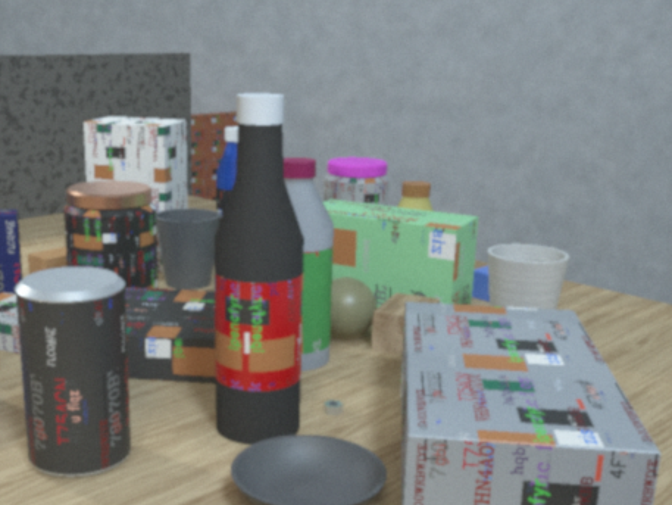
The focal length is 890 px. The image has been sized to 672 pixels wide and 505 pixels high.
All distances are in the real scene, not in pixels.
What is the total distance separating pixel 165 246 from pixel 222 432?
1.216 ft

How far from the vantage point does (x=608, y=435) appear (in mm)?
485

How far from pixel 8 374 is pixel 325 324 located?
0.262 metres

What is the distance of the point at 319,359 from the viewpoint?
0.741 metres

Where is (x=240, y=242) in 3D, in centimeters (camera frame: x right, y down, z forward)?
(-6.1, -0.7, 56.7)

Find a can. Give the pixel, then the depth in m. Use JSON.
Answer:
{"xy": [74, 370], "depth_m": 0.522}

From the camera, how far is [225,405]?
1.969 ft

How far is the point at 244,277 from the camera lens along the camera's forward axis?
0.571m

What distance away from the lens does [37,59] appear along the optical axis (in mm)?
1241

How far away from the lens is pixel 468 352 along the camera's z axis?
60.2 cm

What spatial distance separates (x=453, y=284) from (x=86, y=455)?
0.408m

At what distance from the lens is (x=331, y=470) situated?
55.5 centimetres

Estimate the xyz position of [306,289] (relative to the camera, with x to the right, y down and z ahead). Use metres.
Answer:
(-0.024, 0.030, 0.717)

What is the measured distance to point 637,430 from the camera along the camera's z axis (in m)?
0.492
